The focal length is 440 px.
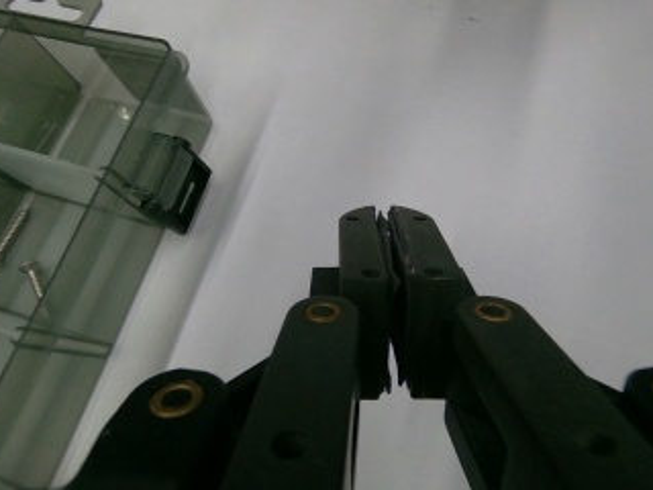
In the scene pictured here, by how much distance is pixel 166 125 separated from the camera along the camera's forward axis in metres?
0.149

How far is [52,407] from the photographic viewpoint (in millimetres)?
137

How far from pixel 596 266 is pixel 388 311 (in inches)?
3.94

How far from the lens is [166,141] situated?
145 millimetres

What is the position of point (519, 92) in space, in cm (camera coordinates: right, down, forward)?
(7.6, -6.0, 17.0)

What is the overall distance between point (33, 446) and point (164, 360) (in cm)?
4.2

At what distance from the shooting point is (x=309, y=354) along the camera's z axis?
0.064m

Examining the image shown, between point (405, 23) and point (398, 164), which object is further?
point (405, 23)

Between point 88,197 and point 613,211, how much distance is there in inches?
7.33

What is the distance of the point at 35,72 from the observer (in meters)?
0.172

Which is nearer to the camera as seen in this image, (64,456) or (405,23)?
(64,456)

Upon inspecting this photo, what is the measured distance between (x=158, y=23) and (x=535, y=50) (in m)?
0.167

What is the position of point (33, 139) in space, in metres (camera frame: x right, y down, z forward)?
(-0.115, -0.041, 0.180)

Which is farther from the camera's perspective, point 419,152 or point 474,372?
point 419,152

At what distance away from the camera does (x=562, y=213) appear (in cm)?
15.2

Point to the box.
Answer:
(74, 205)

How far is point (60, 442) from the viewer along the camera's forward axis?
0.145 meters

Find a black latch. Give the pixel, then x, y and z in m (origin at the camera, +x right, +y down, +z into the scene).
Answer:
(174,182), at (-0.050, -0.020, 0.149)

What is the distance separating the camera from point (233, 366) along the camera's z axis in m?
0.151
